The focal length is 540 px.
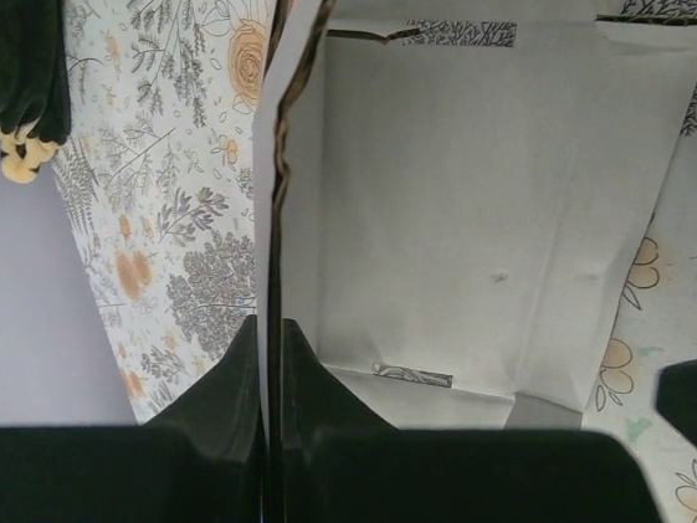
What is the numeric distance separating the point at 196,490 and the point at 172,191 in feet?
1.126

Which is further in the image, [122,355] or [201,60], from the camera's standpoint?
[122,355]

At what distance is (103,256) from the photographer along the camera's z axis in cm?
49.7

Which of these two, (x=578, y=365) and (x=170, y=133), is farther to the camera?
(x=170, y=133)

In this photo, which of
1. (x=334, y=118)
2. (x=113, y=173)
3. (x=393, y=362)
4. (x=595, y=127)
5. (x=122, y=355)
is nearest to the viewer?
(x=595, y=127)

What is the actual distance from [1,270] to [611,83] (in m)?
0.580

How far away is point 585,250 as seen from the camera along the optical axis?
17.4 centimetres

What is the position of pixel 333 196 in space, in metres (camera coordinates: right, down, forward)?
(-0.006, -0.023, 0.194)

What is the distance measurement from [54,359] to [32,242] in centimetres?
13.4

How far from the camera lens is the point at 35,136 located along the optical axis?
46.4cm

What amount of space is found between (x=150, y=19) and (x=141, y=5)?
14mm

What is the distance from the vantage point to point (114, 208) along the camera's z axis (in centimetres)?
43.9

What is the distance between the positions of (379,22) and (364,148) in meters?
0.040

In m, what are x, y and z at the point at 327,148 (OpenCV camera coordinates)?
(-0.008, -0.040, 0.190)

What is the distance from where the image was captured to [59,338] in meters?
0.568

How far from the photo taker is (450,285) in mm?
195

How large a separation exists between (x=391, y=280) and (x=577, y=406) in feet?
0.254

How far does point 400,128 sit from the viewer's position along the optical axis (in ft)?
0.598

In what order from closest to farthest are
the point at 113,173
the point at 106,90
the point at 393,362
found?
the point at 393,362 < the point at 106,90 < the point at 113,173

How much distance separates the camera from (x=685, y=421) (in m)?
0.118

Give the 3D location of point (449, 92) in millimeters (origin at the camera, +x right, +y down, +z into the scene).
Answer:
(31, -53, 174)

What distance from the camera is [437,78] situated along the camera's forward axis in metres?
0.174
